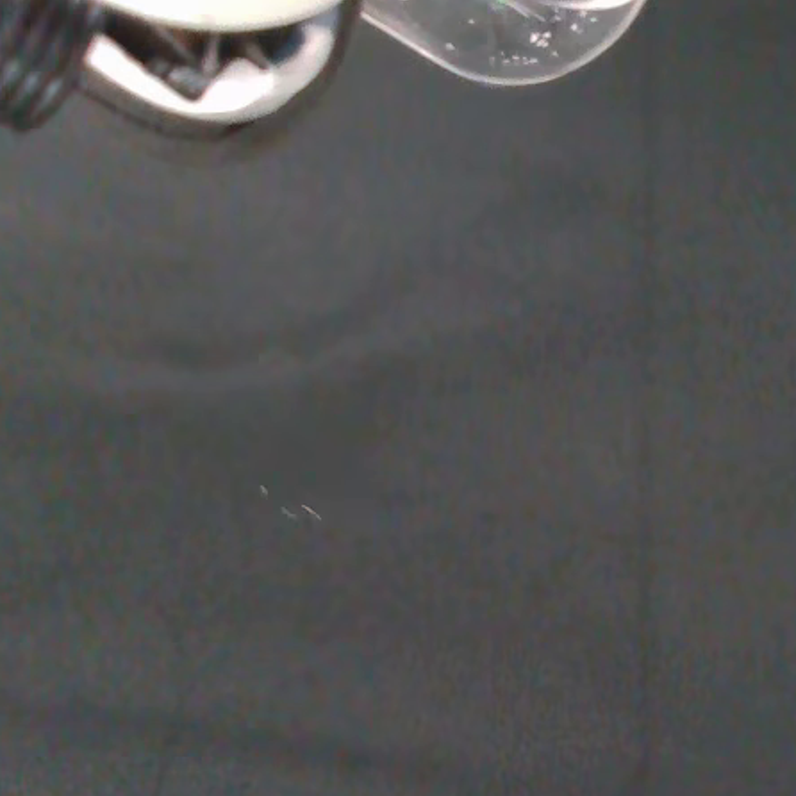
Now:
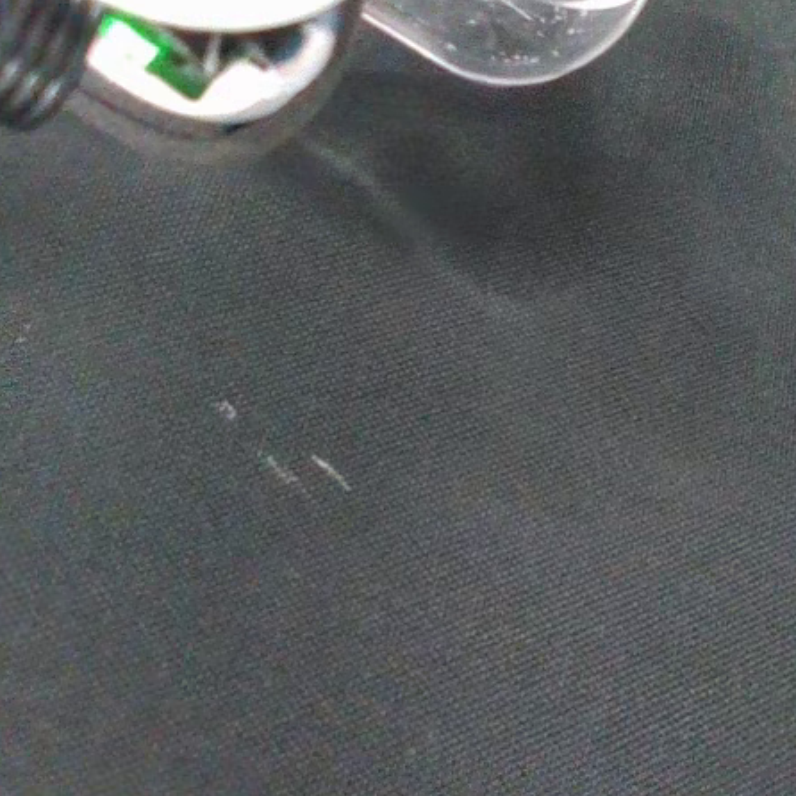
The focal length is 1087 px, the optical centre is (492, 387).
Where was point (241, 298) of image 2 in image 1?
[274, 440]
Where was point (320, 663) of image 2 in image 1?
[329, 593]
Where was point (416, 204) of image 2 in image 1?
[348, 387]
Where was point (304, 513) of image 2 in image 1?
[314, 531]
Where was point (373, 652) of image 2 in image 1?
[351, 587]
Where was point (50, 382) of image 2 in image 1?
[196, 486]
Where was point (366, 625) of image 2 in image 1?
[347, 576]
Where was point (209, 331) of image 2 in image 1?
[261, 456]
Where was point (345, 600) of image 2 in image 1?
[336, 566]
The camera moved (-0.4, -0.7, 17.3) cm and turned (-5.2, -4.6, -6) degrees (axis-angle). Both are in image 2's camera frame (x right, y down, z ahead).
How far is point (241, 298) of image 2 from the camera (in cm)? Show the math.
Same point in image 1: (274, 440)
Lens distortion: small
Without the rotation = (274, 440) rotated by (5.2, 4.6, 6) degrees = (364, 323)
Disparity in x = 364 - 241 = 123 px
Pixels from centre = 364 - 492 = -128 px
Depth = (focal length · move right - pixels from centre · move ahead) / disparity = (1087 · (-0.4) - (-128) · 17.3) / 123 = (-434.8 - (-2214.4)) / 123 = 1779.6 / 123 = 14.5 cm
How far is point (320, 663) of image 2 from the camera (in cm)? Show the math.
Same point in image 1: (329, 593)
Lens distortion: small
Without the rotation = (329, 593) rotated by (5.2, 4.6, 6) degrees = (404, 478)
Disparity in y = 478 - 663 = -185 px
Pixels from centre = 478 - 387 = 91 px
Depth = (focal length · move down - pixels from centre · move ahead) / disparity = (1087 · (-0.7) - 91 · 17.3) / (-185) = (-760.9 - 1574.3) / (-185) = -2335.2 / (-185) = 12.6 cm
